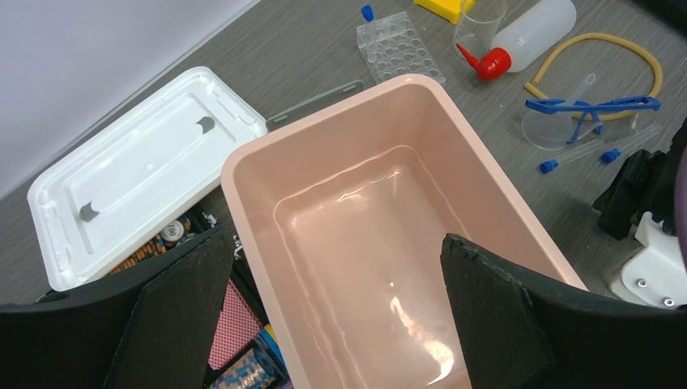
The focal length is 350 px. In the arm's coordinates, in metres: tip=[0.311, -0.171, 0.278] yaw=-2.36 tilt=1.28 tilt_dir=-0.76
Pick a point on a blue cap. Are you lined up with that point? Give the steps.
Blue cap: at (612, 154)
Spot straight below the gripper: (364, 303)
Error right in the picture: about 0.304 m
Error up in the picture: about 0.167 m
Picture right, in the arm's axes = (cos(yaw), sin(yaw)) = (cos(-2.36), sin(-2.36)) = (-0.710, -0.704)
Picture up, in the arm's axes = (-sin(yaw), cos(yaw)) = (0.704, -0.710)
Move = error right * picture right + error up * picture up = 0.304 * (-0.710, -0.704) + 0.167 * (0.704, -0.710) = (-0.098, -0.333) m
Goal = tip + move = (0.311, -0.171) + (-0.098, -0.333) = (0.213, -0.504) m
Length of the move = sqrt((-0.098)^2 + (-0.333)^2) = 0.347 m
Lined up (within 0.02 m)? 0.347 >= 0.02, so no
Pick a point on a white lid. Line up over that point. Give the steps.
White lid: at (106, 198)
Spot straight below the gripper: (364, 303)
Error right in the picture: about -0.321 m
Error up in the picture: about 0.130 m
Picture right, in the arm's axes = (cos(yaw), sin(yaw)) = (cos(-2.36), sin(-2.36)) = (-0.710, -0.704)
Picture up, in the arm's axes = (-sin(yaw), cos(yaw)) = (0.704, -0.710)
Move = error right * picture right + error up * picture up = -0.321 * (-0.710, -0.704) + 0.130 * (0.704, -0.710) = (0.319, 0.134) m
Goal = tip + move = (0.311, -0.171) + (0.319, 0.134) = (0.630, -0.037) m
Length of the move = sqrt(0.319^2 + 0.134^2) = 0.346 m
Already lined up (within 0.02 m)? 0.346 >= 0.02, so no
